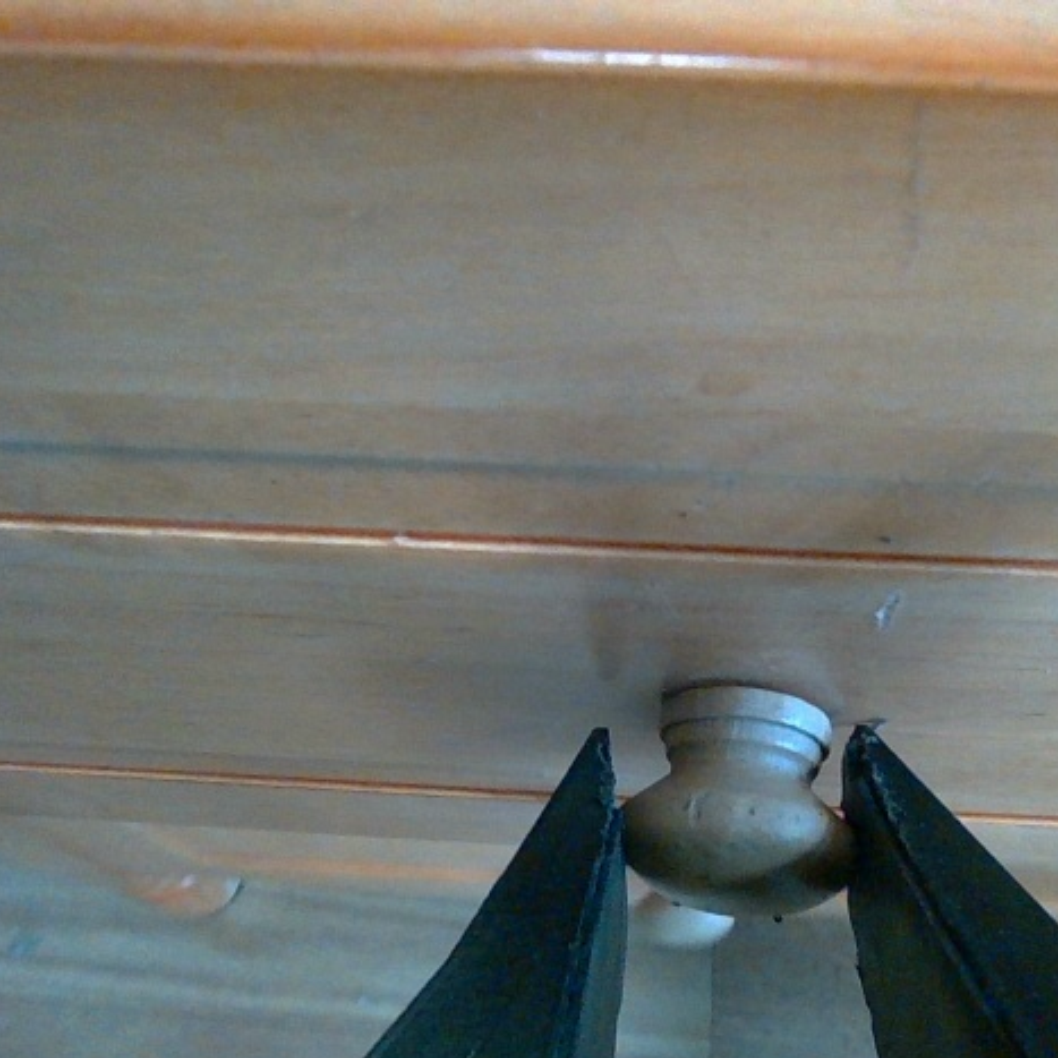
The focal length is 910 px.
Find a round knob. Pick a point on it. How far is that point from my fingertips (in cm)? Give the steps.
Where the fingertips would meet: at (707, 757), depth ≈ 10.0 cm
Round knob: at (732, 837), depth ≈ 8.4 cm
Ahead = object depth - fingertip depth = 8.4 - 10.0 = -1.6 cm
Right of the fingertips ≈ 0.1 cm
Down from the fingertips ≈ 0.4 cm
Total distance = √(ahead² + right² + down²) = √((-1.6)² + 0.1² + 0.4²) = 1.7 cm
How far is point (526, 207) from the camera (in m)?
0.055
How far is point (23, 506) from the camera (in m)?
0.072
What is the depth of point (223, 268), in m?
0.060
